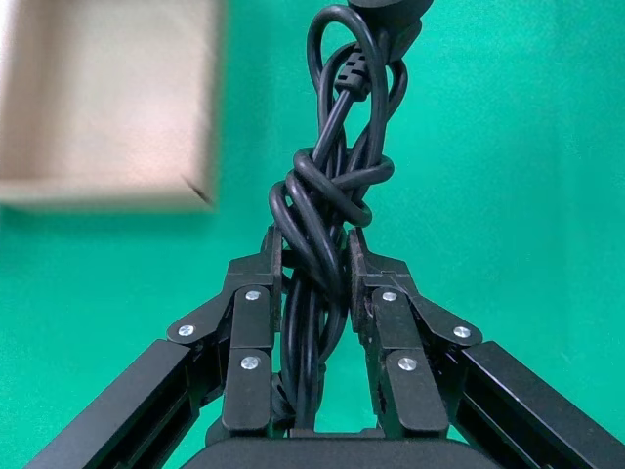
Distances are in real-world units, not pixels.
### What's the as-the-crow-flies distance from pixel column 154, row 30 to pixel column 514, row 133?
0.324 metres

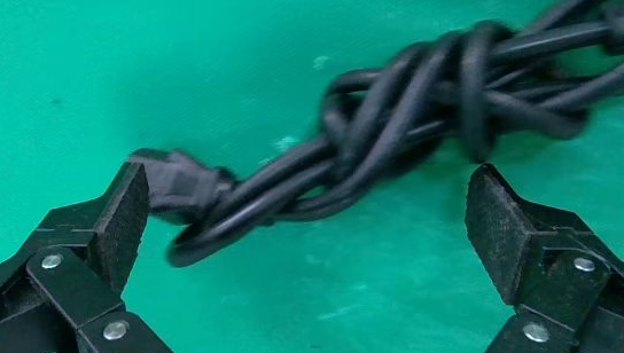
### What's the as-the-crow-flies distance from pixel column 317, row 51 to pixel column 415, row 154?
0.047 metres

